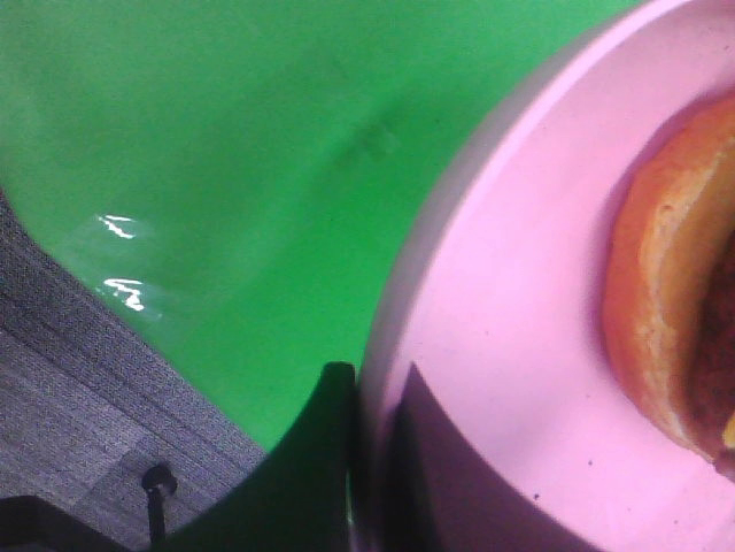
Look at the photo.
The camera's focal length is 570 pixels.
Which is at a greater distance from the camera, the plate at (504, 345) or the spot at (45, 228)?
Answer:
the spot at (45, 228)
Is the spot at (61, 292) nearer the camera than the spot at (510, 301), or is it the reverse?
Answer:
the spot at (510, 301)
Can you tell if the spot at (48, 135) is more than 10 inches away from the camera? (Y/N)
Answer:
N
Please determine how far apart the spot at (16, 367) and the plate at (504, 345) are. Use inches.
Answer:
40.1 inches
Of the two, the spot at (16, 367) and the spot at (673, 366), which one is farther back?
Answer:
the spot at (16, 367)
